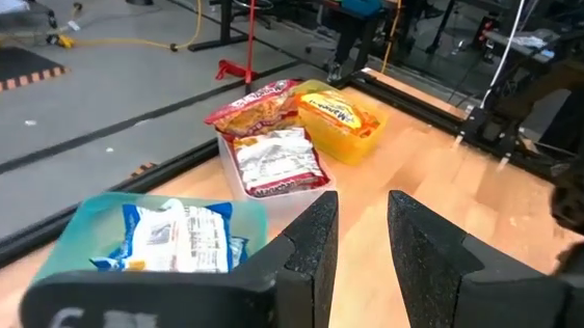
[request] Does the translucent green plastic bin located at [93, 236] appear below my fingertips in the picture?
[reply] yes
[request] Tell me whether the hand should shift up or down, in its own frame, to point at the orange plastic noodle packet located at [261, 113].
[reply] down
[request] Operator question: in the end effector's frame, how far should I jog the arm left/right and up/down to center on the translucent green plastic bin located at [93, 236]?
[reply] left by 26.2cm, down by 15.6cm
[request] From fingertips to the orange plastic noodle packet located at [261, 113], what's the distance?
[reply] about 38.0cm
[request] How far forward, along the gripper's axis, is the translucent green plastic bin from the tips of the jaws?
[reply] about 19.9cm
